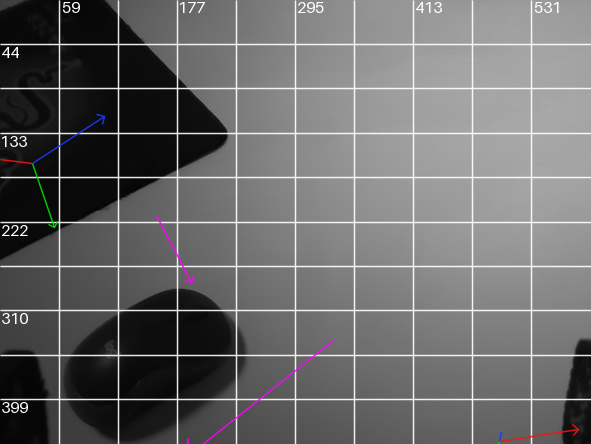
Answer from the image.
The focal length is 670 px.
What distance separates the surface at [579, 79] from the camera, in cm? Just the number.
53.8
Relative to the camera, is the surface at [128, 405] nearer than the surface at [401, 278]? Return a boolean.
true
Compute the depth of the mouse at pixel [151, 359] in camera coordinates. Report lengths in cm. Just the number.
36.7
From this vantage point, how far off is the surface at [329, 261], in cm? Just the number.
44.4
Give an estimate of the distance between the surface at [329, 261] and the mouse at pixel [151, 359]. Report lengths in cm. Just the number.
13.6
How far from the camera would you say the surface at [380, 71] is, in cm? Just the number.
55.8
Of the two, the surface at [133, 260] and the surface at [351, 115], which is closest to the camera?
surface at [133, 260]
